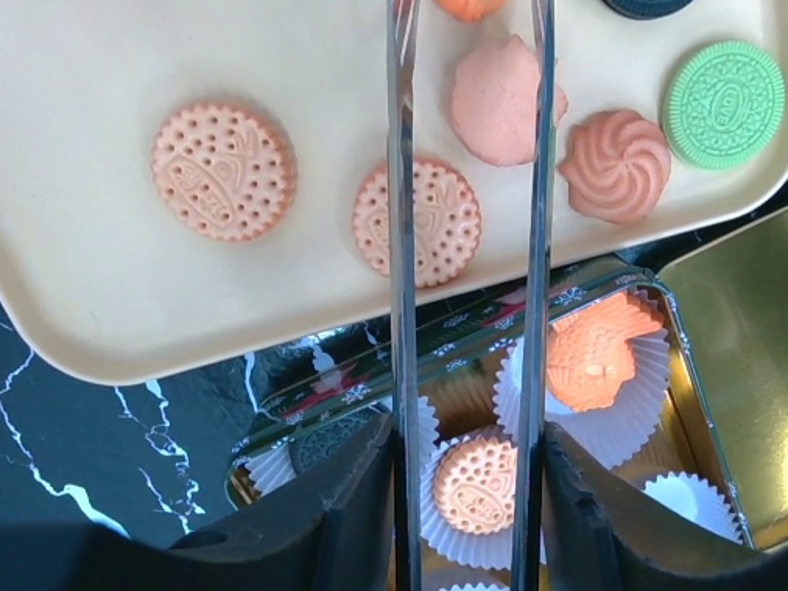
If the orange cookie at (223, 164) is struck on the side facing away from the swirl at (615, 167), which way does it get knocked from the camera's view, left or right?
1: right 2: left

1

With a barrier placed midway between the orange cookie at (223, 164) and the swirl, which side of it in the image, left or right, would the arm reach to grab the orange cookie at (223, 164)?
1: left 2: right

1

Suppose the photo is turned upside down. Does the swirl end up nearer the bottom than the black cookie at (642, 0)?
1: no 2: yes

1

